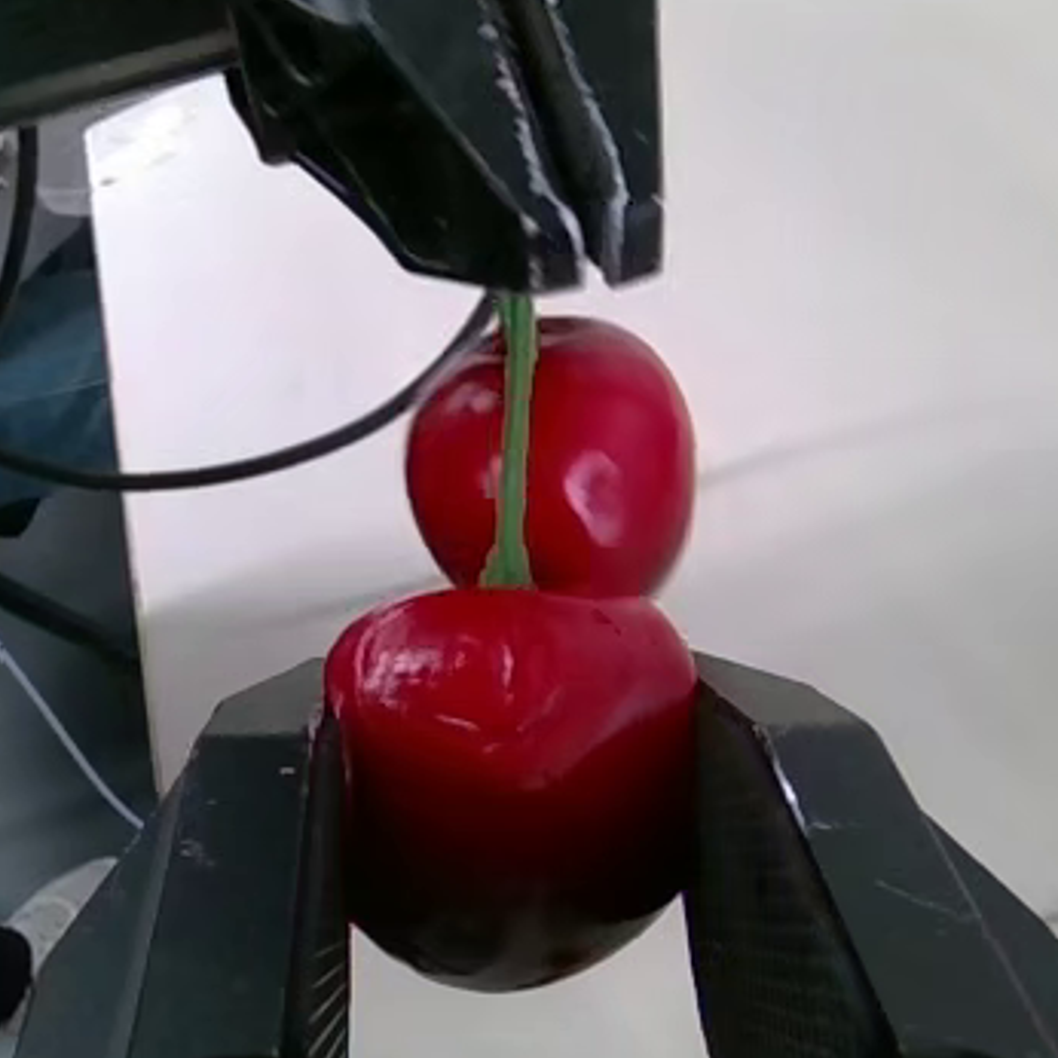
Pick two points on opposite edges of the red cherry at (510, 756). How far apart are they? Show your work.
Real size ≈ 2.9 cm
Endpoints: (510, 591), (510, 989)
Size in the image = 989 - 591 = 398 px
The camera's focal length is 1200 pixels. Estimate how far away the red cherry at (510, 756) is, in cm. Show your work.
Depth = focal length · real size / size in the image = 1200 · 2.9 / 398 = 8.7 cm
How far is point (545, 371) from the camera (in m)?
0.10
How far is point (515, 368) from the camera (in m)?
0.10
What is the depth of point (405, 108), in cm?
8.3
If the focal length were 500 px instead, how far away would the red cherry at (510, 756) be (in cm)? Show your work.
Depth = focal length · real size / size in the image = 500 · 2.9 / 398 = 3.6 cm
